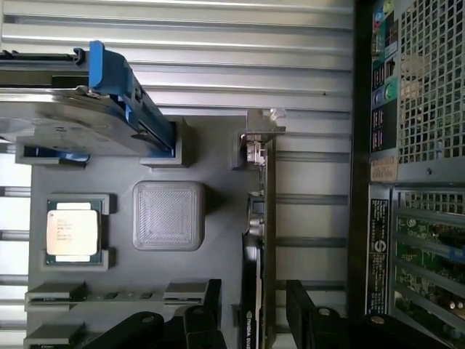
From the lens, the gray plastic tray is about 0.250 meters away.
